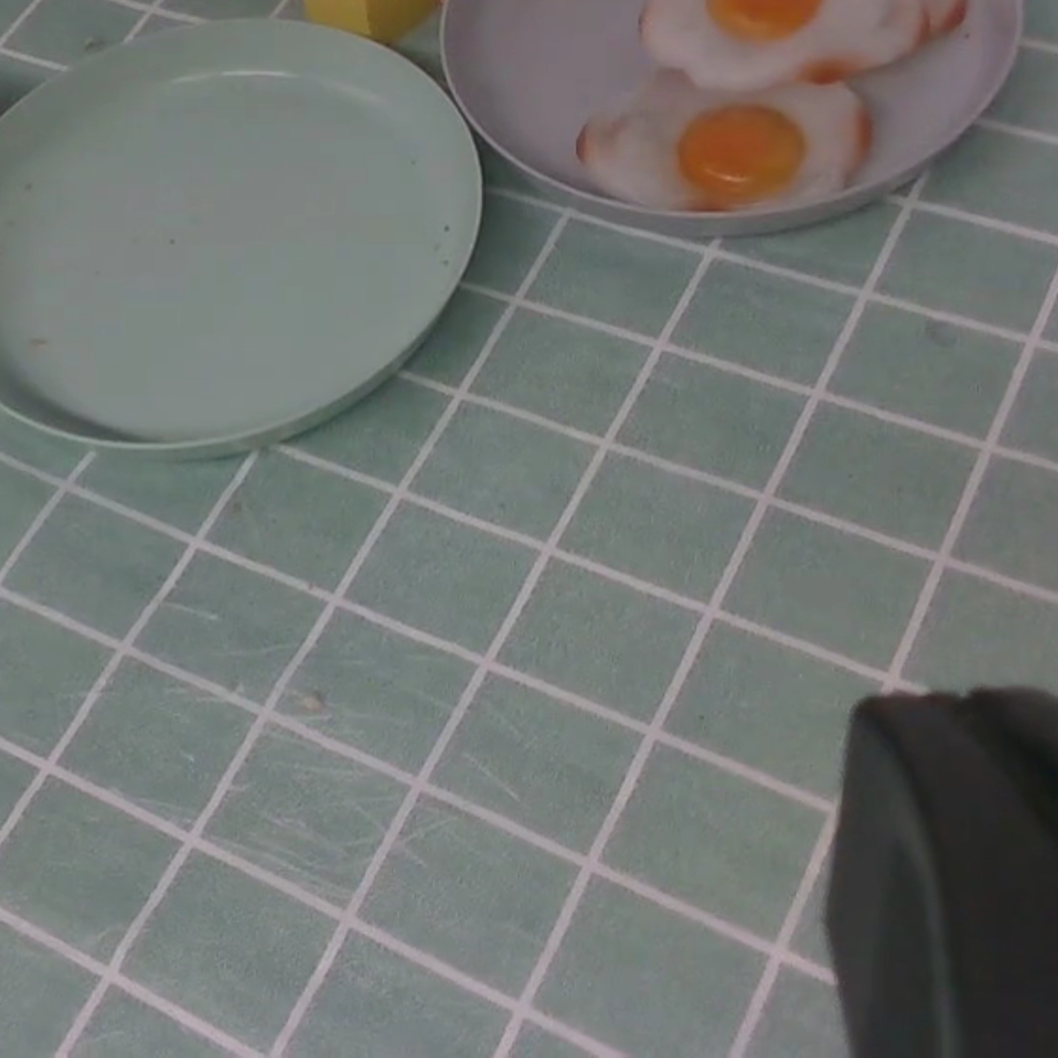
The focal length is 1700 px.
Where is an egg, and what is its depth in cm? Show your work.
Location: (691, 147)
Opposite edges: (582, 133), (865, 157)
Size in pixels = sqrt((865 - 582)**2 + (157 - 133)**2) = 284 px
True size ~ 9.2 cm
Depth = focal length * true size / size in pixels = 1700 * 9.2 / 284 = 55.1 cm
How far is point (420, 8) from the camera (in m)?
0.631
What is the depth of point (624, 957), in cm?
42.3
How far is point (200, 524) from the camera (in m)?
0.527
